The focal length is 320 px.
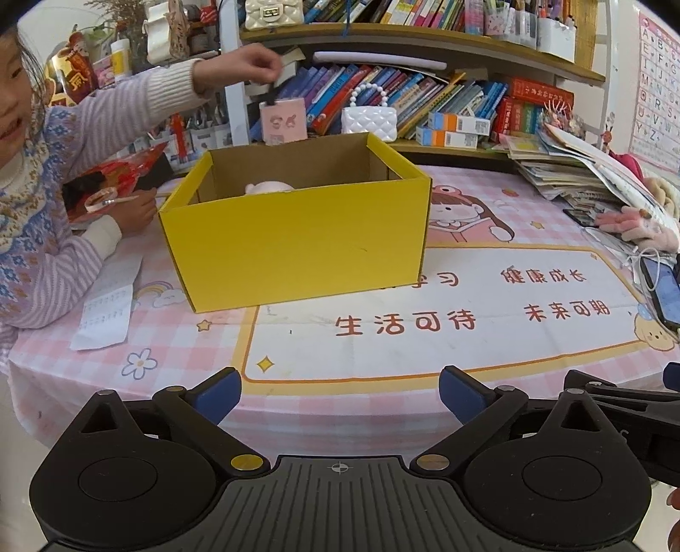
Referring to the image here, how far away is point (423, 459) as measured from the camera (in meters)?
0.060

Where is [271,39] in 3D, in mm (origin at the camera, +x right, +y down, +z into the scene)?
(-160, -582, 542)

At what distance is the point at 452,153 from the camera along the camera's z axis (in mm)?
664

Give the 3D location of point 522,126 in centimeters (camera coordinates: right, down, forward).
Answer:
(51.6, -47.6, 70.6)

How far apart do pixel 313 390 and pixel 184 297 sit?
7.48 inches

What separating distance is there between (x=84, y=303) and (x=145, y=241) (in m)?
0.153

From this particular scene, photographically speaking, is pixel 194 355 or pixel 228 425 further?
pixel 194 355

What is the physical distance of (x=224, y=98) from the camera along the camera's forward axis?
2.441 feet

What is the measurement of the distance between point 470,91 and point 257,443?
32.82 inches

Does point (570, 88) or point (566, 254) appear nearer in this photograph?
point (566, 254)

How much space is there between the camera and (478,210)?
0.484 meters

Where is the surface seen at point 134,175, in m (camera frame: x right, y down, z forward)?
(-0.475, -0.269, 0.575)

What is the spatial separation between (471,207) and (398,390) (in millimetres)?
379

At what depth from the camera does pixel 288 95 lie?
65.0cm

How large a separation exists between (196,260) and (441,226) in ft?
1.085

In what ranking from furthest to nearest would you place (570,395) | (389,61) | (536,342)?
(389,61)
(536,342)
(570,395)

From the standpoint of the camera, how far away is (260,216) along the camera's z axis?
9.96 inches

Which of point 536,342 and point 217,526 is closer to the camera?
point 217,526

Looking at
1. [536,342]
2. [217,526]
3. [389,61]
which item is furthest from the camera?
[389,61]

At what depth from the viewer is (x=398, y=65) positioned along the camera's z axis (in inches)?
23.51

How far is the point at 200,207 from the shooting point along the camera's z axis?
0.772 ft

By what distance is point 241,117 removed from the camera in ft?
1.983

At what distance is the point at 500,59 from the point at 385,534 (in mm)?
1002
